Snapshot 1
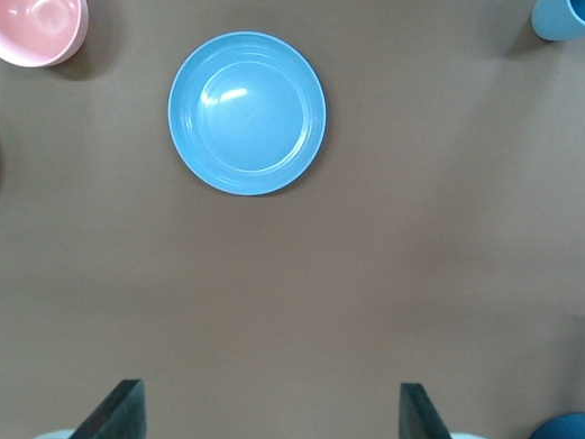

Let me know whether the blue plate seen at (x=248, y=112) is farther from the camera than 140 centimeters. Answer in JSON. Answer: {"estimate": false}
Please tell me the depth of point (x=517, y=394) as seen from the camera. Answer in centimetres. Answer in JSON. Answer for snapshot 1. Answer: {"estimate_cm": 60.3}
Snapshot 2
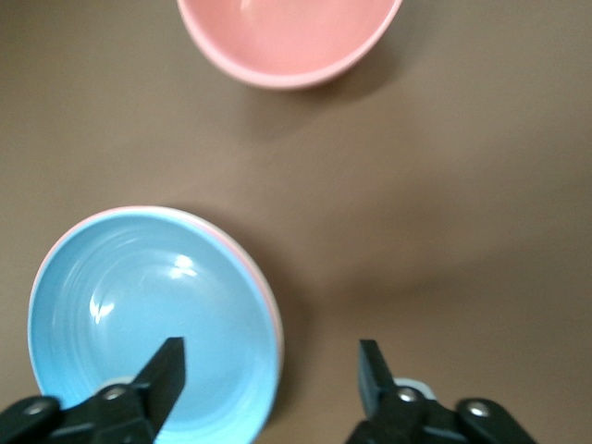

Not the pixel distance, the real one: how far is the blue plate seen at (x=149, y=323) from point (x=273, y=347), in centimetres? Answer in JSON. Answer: {"estimate_cm": 10.6}
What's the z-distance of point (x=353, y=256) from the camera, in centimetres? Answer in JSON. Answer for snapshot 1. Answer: {"estimate_cm": 59.1}
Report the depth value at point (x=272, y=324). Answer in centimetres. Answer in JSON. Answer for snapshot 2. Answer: {"estimate_cm": 25.1}
